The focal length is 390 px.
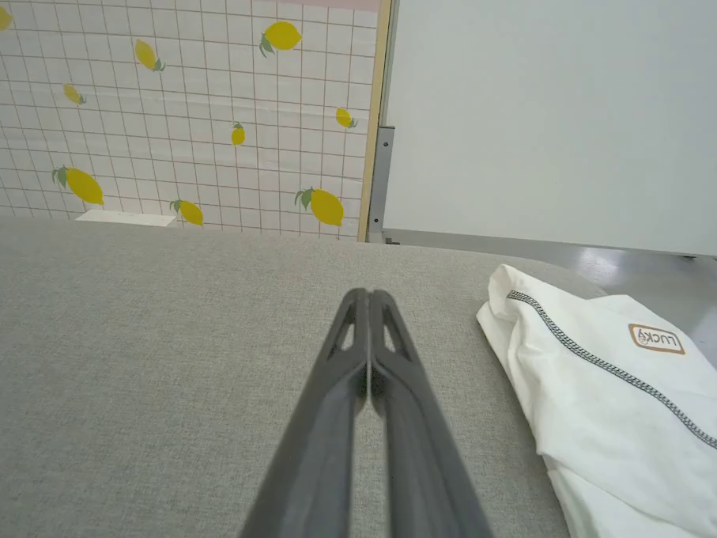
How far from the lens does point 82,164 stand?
0.901 meters

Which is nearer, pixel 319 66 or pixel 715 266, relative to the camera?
pixel 319 66

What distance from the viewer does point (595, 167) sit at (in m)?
1.069

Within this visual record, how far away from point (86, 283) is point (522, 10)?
3.364 feet

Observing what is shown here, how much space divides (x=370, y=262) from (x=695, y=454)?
28.9 cm

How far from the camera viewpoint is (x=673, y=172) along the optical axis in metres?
1.077

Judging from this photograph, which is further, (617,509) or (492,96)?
(492,96)

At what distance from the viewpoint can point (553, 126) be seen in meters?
1.015

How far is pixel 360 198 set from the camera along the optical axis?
0.941m

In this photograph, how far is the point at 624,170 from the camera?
107.4 centimetres

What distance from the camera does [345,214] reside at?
3.153 ft

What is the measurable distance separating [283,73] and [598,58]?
75.8 centimetres

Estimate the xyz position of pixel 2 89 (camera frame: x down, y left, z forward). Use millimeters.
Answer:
(-397, 788, 812)

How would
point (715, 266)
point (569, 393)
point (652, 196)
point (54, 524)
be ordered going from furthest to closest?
point (715, 266)
point (652, 196)
point (569, 393)
point (54, 524)

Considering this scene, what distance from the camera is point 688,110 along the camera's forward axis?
3.246ft

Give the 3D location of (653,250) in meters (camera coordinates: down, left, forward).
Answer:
(-0.058, -0.918, 1.204)

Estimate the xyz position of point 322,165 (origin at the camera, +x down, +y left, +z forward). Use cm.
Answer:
(-23.9, 8.3, 89.9)

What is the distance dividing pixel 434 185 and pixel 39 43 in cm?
96.6

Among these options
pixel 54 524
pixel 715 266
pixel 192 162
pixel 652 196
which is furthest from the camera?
pixel 715 266

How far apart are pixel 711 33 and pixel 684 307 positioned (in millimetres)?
704

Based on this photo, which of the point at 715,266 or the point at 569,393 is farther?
the point at 715,266

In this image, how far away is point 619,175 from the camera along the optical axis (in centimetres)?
108.1

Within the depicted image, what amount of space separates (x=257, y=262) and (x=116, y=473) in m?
0.220
